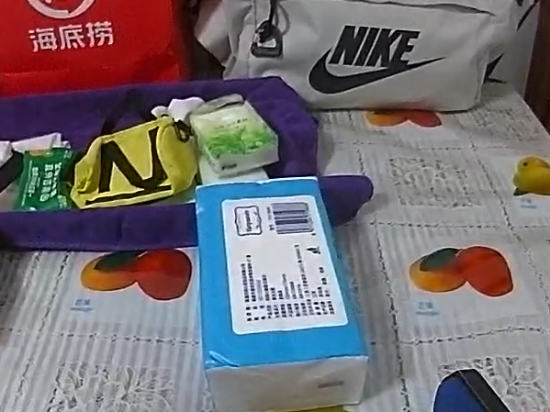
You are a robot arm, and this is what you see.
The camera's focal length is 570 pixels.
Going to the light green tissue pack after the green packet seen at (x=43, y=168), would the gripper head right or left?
right
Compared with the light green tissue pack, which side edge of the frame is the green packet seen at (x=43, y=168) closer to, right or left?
left
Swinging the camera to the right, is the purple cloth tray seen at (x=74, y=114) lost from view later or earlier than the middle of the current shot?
earlier
